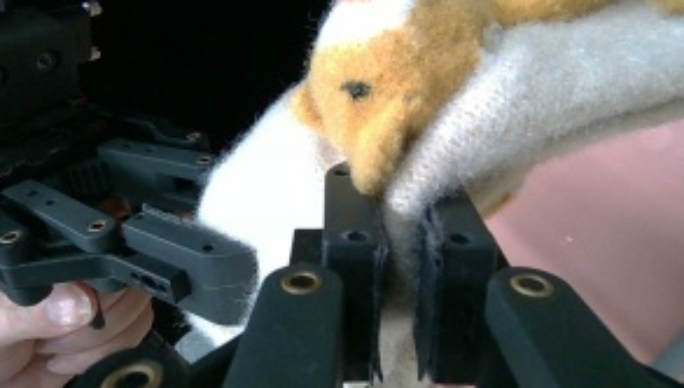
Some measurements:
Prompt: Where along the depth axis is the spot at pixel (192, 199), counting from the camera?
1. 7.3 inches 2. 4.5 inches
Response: 1. 7.3 inches

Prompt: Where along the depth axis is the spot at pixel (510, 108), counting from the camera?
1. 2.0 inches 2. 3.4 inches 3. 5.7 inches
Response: 2. 3.4 inches

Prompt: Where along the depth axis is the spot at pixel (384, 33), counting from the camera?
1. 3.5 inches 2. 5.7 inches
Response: 1. 3.5 inches

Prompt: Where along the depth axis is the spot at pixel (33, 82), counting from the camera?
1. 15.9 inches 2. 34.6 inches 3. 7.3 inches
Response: 3. 7.3 inches

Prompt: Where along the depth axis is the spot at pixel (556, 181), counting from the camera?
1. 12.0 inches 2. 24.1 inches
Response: 1. 12.0 inches

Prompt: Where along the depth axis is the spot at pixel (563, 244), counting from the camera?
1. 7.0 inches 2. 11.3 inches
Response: 2. 11.3 inches

